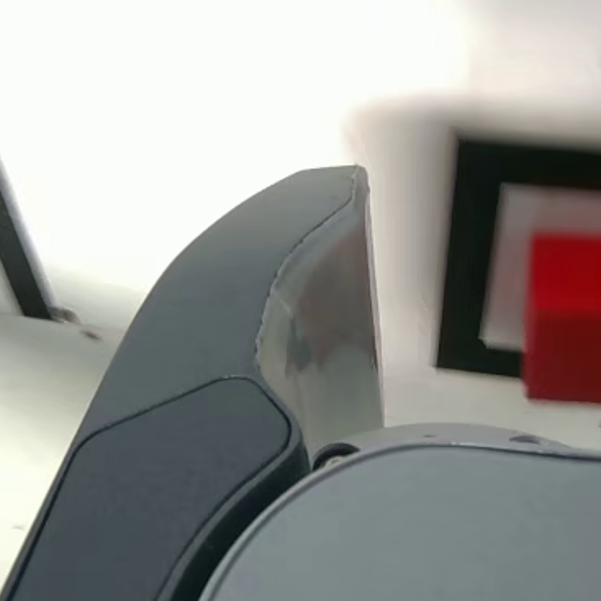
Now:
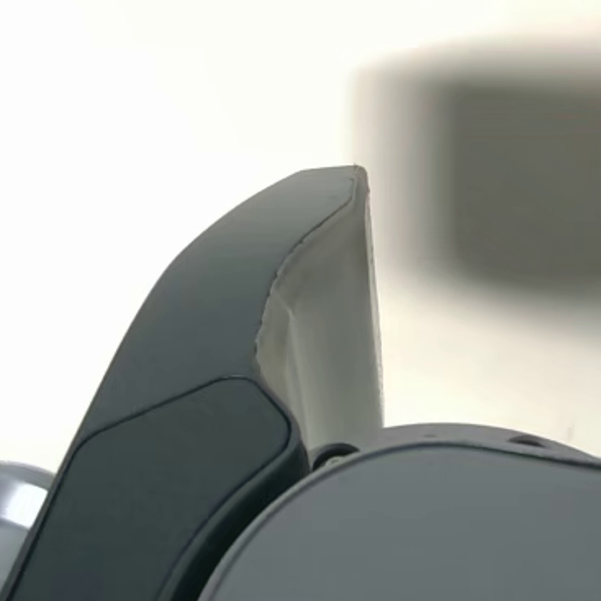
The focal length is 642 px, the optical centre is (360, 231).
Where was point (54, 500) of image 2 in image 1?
on the gripper
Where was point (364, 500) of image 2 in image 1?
on the gripper
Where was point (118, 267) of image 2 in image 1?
out of view
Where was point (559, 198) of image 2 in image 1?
out of view
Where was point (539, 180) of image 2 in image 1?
out of view
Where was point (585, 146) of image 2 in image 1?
out of view
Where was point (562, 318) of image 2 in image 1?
out of view
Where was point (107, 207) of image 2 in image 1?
out of view
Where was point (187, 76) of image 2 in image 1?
out of view
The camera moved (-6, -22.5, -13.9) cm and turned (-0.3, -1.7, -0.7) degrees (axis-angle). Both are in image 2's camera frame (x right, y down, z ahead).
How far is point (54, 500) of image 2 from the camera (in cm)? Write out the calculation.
Same point in image 1: it moves with the camera, so can't triangulate
Depth by eye ≈ 6.4 cm
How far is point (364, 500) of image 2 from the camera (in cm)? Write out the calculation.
Same point in image 1: it moves with the camera, so can't triangulate
Depth by eye ≈ 5.7 cm
